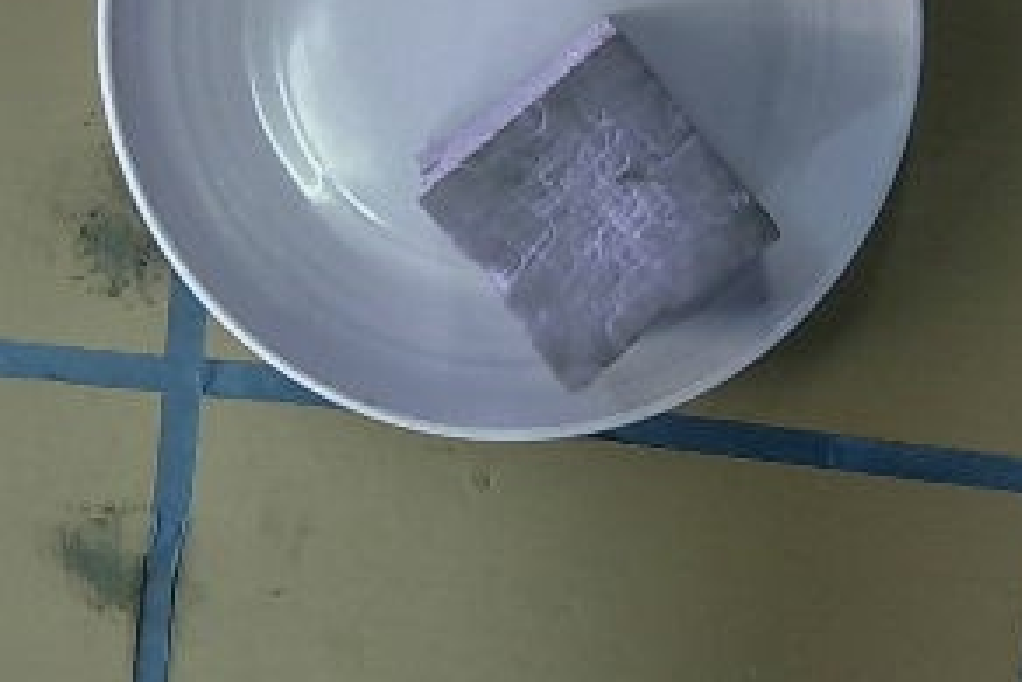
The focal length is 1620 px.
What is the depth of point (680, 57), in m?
0.419
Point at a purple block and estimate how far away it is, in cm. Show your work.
Location: (586, 194)
Endpoints: (506, 99), (676, 312)
Apparent size = sqrt((676 - 506)^2 + (312 - 99)^2) = 273 px
True size ≈ 6.7 cm
Depth = focal length * true size / apparent size = 1620 * 6.7 / 273 = 39.8 cm
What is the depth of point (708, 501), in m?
0.440
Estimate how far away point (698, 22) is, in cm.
41.8
